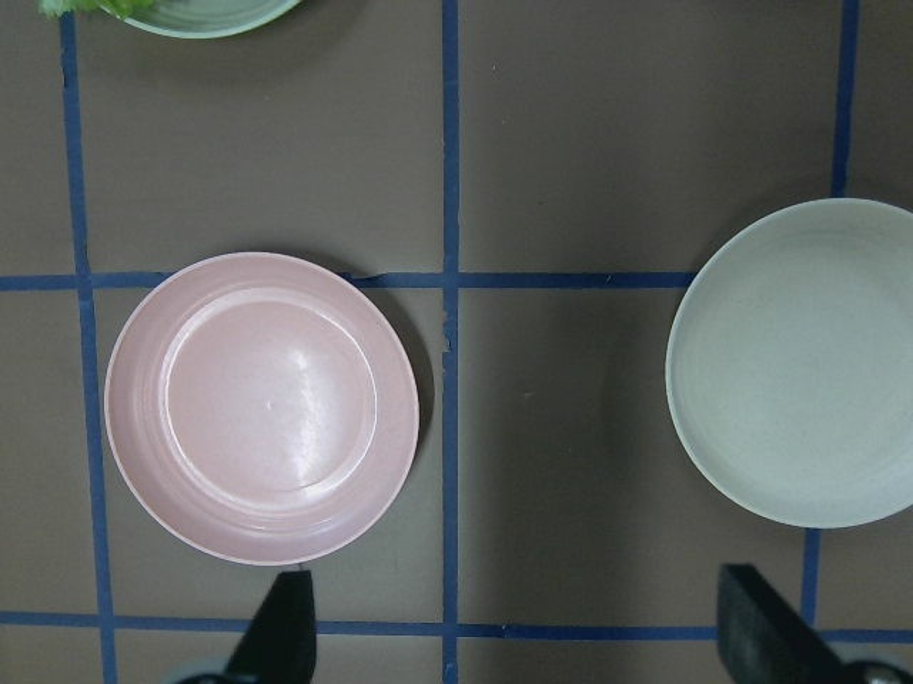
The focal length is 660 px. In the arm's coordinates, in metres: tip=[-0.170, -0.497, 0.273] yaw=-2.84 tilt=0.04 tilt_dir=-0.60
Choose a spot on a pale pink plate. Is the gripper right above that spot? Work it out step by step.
Pale pink plate: at (261, 402)
Where the gripper would land: (493, 397)
Offset right in the image: about -0.155 m
Offset up in the image: about -0.001 m
Image right, in the arm's axes = (cos(yaw), sin(yaw)) = (cos(-2.84), sin(-2.84)) = (-0.955, -0.297)
Image up, in the arm's axes = (-sin(yaw), cos(yaw)) = (0.297, -0.955)
Move = offset right * image right + offset up * image up = -0.155 * (-0.955, -0.297) + (-0.001) * (0.297, -0.955) = (0.148, 0.047) m
New position = tip + move = (-0.170, -0.497) + (0.148, 0.047) = (-0.022, -0.450) m
Distance to move = sqrt(0.148^2 + 0.047^2) = 0.155 m
Lined up (within 0.02 m)? 0.155 >= 0.02, so no
